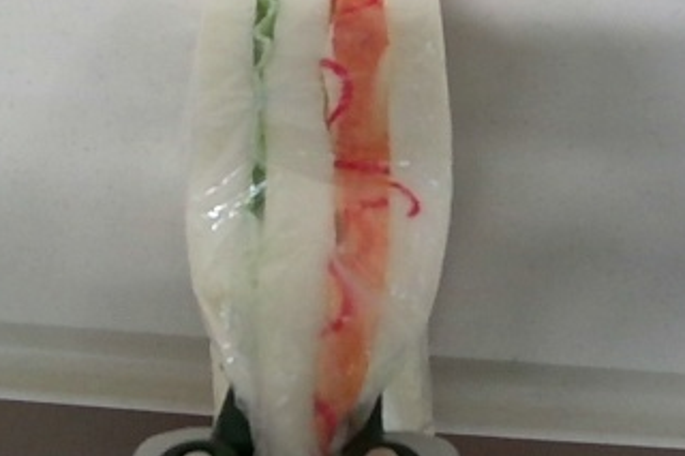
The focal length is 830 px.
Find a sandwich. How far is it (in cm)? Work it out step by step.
Pixel: (317, 185)
Endpoints: (187, 194), (450, 194)
Size in the image = 450 - 187 = 263 px
True size ≈ 4.6 cm
Distance = focal length * true size / size in the image = 830 * 4.6 / 263 = 14.5 cm
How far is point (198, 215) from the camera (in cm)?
14.2
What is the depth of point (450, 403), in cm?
24.3
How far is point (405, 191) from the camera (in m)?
0.144
